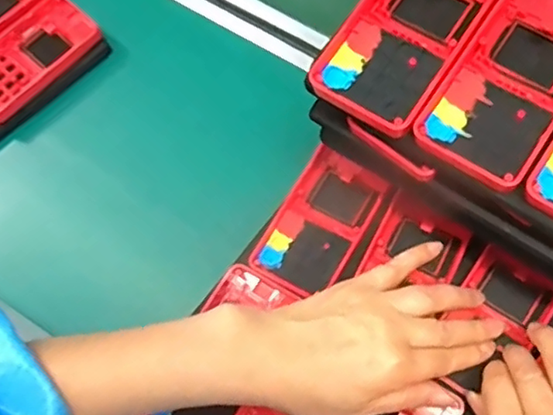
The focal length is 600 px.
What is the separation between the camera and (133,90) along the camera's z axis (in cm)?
60.9

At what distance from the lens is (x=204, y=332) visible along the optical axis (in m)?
0.345

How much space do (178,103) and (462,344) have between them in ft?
1.281

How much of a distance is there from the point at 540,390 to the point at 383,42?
214 millimetres

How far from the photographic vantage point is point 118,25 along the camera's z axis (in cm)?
62.3

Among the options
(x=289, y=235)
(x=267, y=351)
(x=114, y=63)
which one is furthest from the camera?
(x=114, y=63)

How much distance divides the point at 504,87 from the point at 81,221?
1.493 feet

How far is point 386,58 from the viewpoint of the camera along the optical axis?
12.92 inches

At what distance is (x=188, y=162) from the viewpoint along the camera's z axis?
65.6cm

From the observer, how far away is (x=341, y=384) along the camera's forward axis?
339 mm

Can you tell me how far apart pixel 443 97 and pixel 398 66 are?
30 mm

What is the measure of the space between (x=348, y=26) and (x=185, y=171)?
0.353 m

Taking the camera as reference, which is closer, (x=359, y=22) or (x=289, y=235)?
(x=359, y=22)

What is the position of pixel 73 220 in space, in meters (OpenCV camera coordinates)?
(-0.192, 0.016, 0.631)

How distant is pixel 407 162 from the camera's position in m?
0.329

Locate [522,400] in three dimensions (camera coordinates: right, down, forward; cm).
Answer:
(14.0, 11.0, 31.5)

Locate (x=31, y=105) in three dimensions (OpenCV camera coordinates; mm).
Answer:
(-205, -85, 574)

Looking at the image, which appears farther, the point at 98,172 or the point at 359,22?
the point at 98,172

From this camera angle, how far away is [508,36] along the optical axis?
32.8 centimetres

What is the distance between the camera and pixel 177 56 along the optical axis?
2.016 feet

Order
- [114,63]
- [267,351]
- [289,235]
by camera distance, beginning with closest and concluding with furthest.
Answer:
1. [267,351]
2. [289,235]
3. [114,63]

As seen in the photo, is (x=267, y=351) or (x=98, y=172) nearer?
(x=267, y=351)

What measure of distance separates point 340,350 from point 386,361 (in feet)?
0.089
